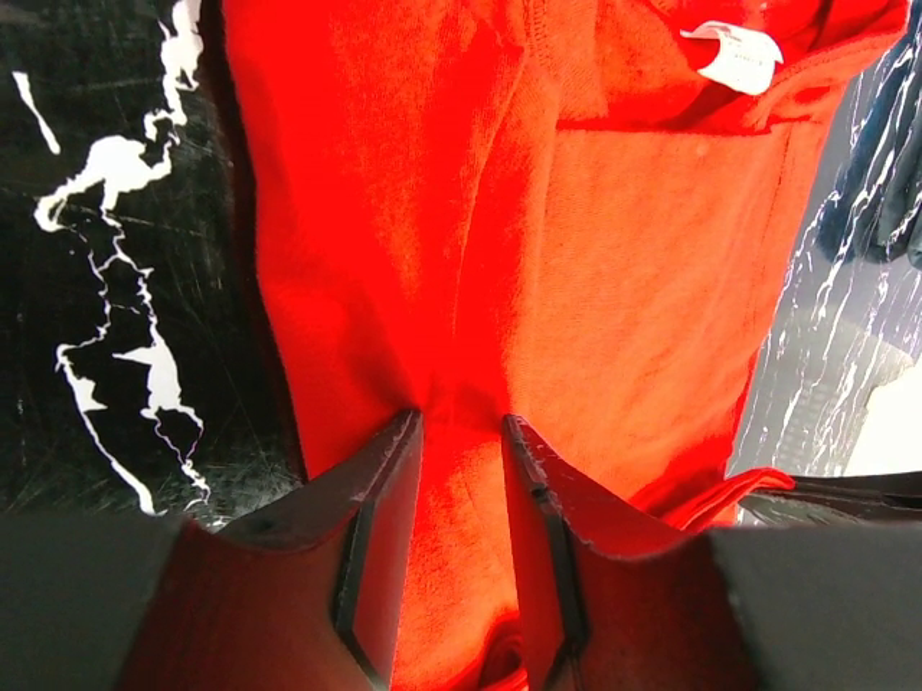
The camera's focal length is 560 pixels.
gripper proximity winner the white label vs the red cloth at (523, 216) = The red cloth.
